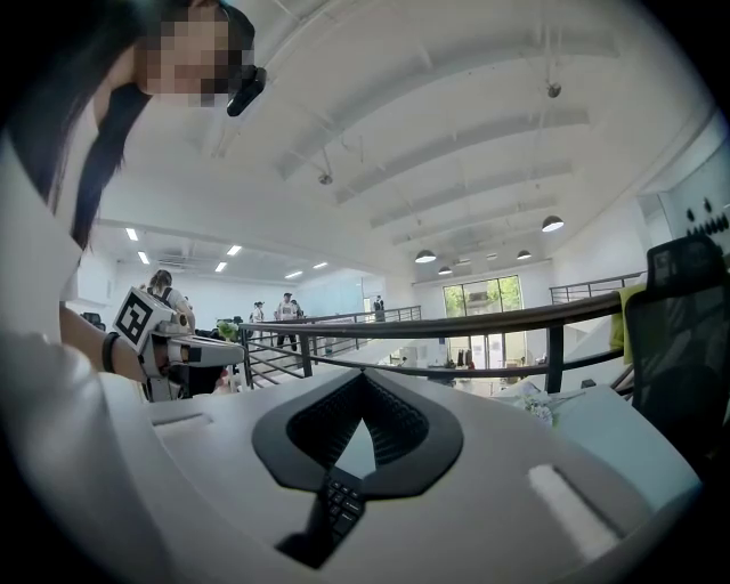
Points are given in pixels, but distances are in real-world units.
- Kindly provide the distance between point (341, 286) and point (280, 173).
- 342cm
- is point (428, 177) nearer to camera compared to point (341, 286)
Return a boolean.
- True
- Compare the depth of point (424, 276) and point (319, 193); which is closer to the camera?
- Point (319, 193)
